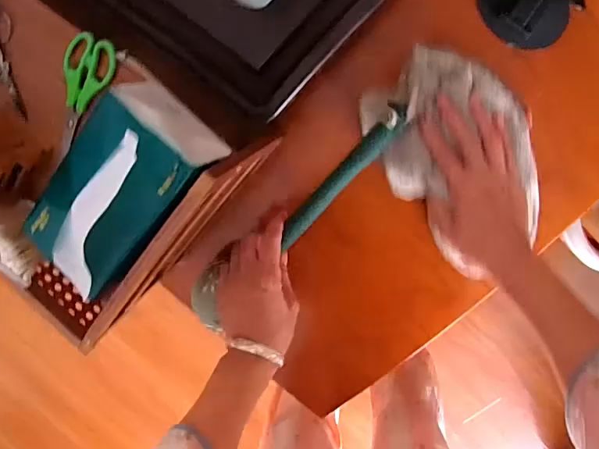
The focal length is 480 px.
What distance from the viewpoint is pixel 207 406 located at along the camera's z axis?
0.401m

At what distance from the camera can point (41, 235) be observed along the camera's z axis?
33.4 centimetres

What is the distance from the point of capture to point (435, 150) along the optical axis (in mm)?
447

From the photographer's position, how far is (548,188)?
45.2 cm

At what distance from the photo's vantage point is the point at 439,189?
17.49 inches

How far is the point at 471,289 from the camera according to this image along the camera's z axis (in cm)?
53.1

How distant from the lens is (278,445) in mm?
670
